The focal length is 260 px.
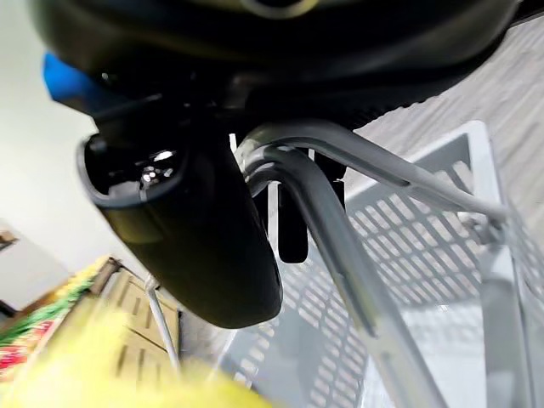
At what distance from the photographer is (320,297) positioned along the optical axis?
354mm

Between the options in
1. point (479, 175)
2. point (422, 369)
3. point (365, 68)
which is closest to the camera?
point (365, 68)

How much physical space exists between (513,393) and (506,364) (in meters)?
0.012

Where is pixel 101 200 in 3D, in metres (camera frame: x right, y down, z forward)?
(-0.035, -0.002, 0.053)

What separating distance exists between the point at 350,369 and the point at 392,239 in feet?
0.592

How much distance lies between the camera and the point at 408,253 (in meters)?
0.315

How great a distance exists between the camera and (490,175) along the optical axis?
0.176 metres

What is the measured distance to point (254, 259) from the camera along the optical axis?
6.8cm

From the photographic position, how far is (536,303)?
0.560ft

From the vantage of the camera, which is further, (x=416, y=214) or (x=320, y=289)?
(x=320, y=289)

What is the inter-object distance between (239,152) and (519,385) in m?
0.162

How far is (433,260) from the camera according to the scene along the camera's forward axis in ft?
1.006

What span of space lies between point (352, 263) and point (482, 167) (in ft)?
0.593

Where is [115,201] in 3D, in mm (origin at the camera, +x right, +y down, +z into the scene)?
(-31, -2, 52)

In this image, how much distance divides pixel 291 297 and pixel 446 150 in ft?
0.792

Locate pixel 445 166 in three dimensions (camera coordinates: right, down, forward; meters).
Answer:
(0.156, -0.041, 0.229)

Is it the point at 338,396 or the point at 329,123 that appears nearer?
the point at 329,123

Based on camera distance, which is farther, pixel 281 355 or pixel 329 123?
pixel 281 355

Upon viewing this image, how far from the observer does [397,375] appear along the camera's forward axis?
0.248 ft

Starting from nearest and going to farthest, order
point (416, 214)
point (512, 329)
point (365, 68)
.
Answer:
point (365, 68) → point (512, 329) → point (416, 214)

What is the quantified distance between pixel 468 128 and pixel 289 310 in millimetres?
275

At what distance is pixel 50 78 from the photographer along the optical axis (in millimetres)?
50

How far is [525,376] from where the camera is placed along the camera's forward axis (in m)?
0.116
